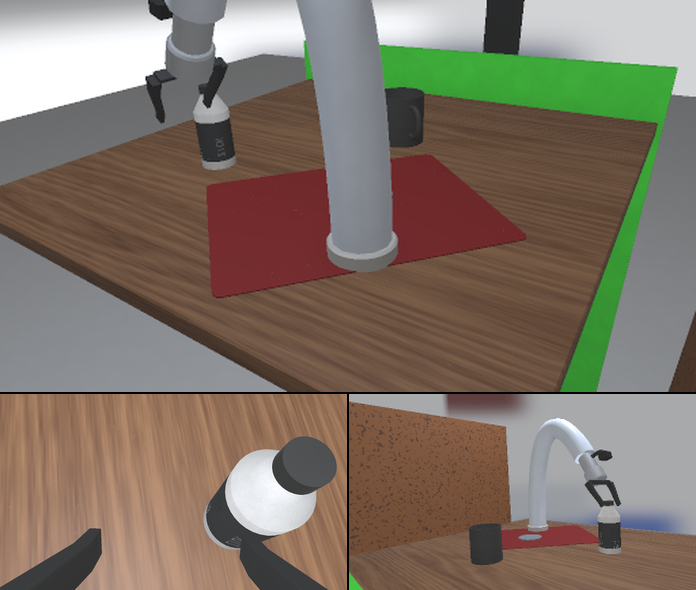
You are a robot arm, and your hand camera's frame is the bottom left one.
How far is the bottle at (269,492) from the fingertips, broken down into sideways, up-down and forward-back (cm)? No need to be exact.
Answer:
right: 6 cm, then up: 2 cm, then forward: 2 cm
